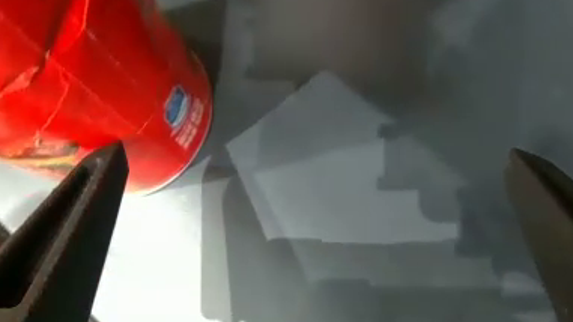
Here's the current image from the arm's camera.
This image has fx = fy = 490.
Input: Depth estimate for the point at 68,50, please. Measure in millimeters.
Output: 86 mm
Input: What is the depth value of the point at 346,276? Measure in millimeters.
Output: 175 mm
Input: Find the distance between the point at 72,214 and the camera. Measure in millimeters.
Output: 92 mm
Input: Camera-to-point at 306,163 range? Measure in millimeters.
Output: 184 mm
Input: Estimate depth: the point at 387,199. Measure in millimeters.
Output: 179 mm
Input: Say how far the point at 387,199 is from the point at 68,50. Measure in millimeters.
Output: 124 mm
Input: What's the distance from my viewpoint to the point at 382,68? Measure in millimeters.
Output: 189 mm
